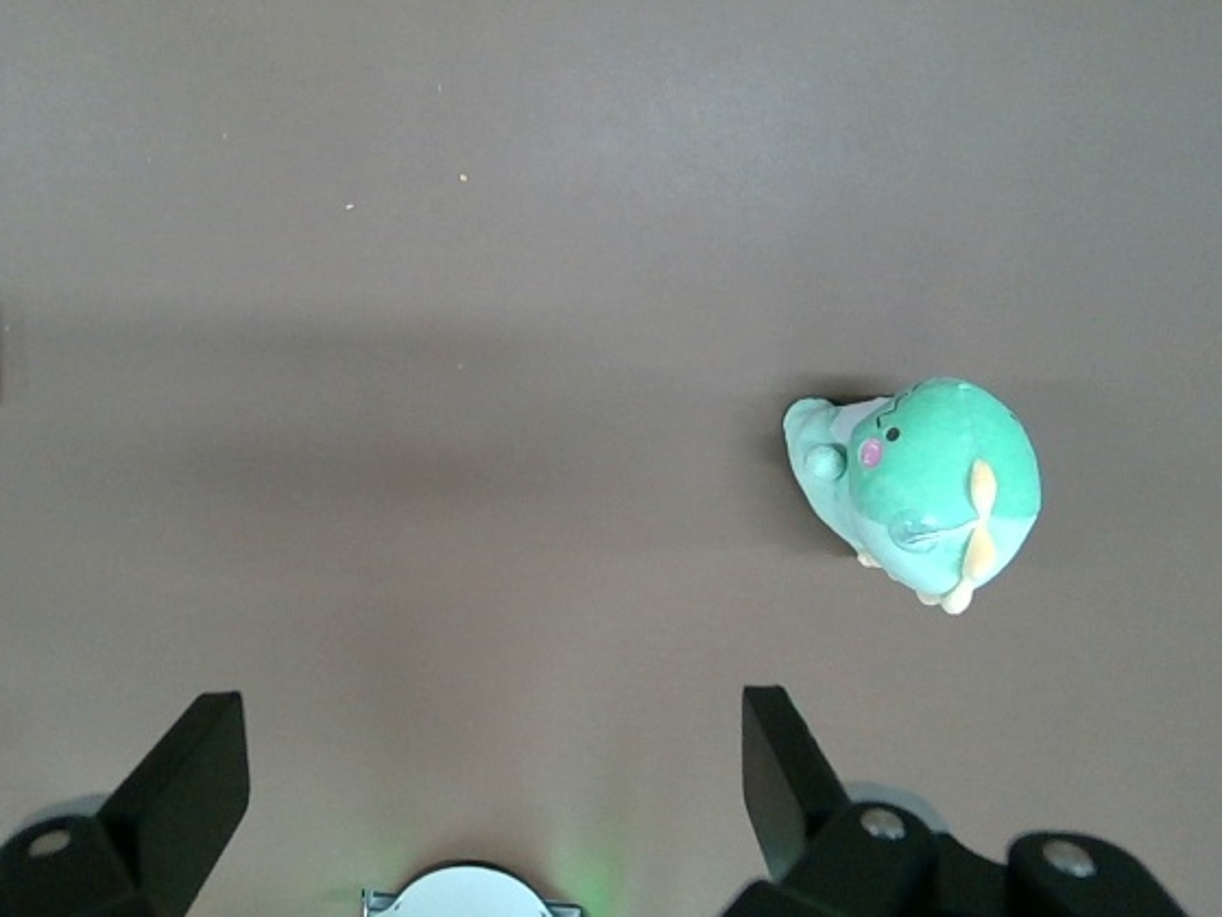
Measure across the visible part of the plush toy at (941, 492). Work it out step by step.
Real span ≈ 13.2 cm
Edge pixels: (849, 405), (1011, 558)
Span in the image = √((1011 - 849)² + (558 - 405)²) = 223 px
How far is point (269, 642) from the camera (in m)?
0.671
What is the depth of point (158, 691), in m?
0.684
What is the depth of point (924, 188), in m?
0.580
